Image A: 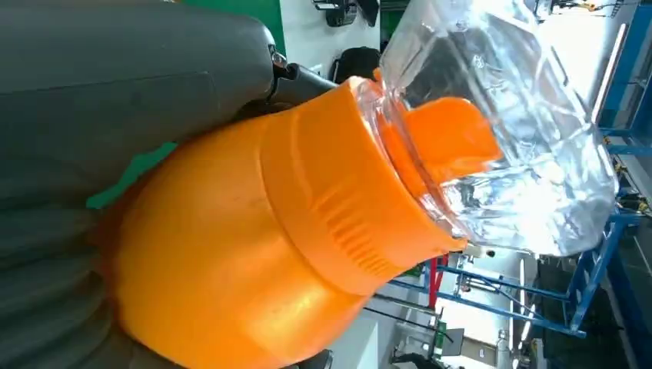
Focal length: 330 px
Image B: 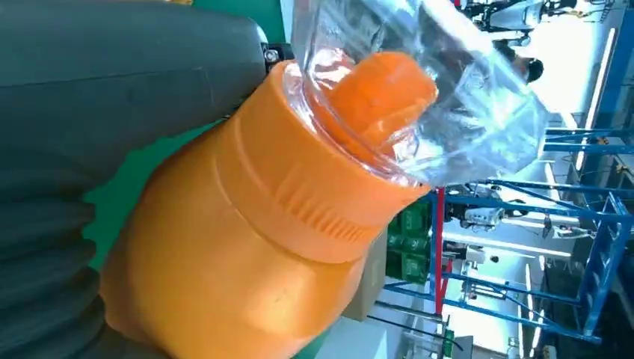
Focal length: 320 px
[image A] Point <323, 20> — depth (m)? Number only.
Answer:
0.818
